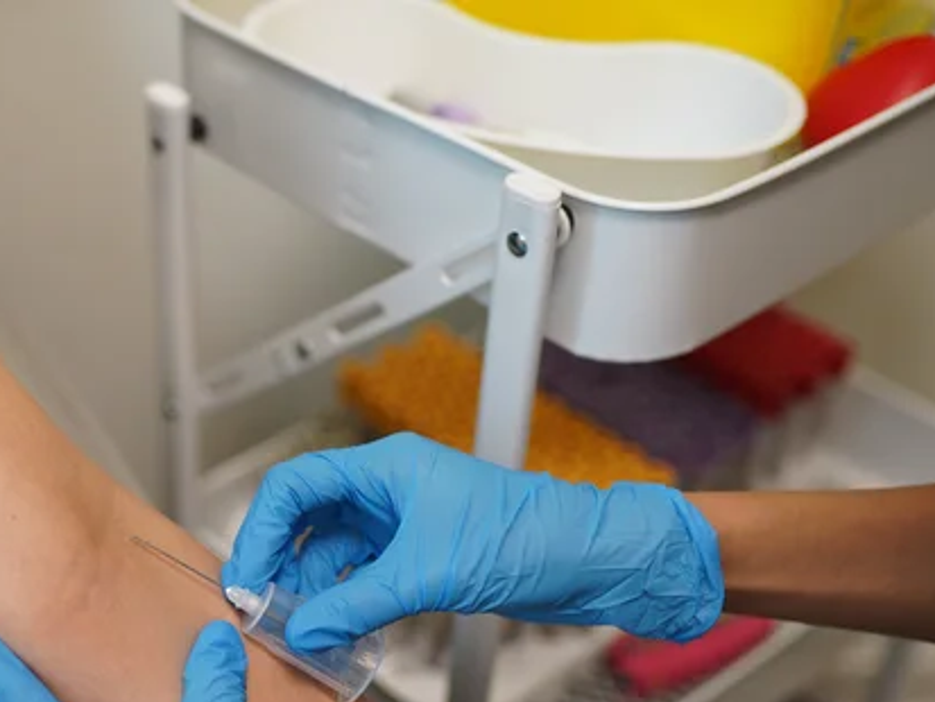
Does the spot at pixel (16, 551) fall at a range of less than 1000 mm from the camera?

yes

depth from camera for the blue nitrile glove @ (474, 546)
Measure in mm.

708

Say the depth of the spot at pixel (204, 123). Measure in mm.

854

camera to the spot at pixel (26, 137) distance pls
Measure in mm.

942

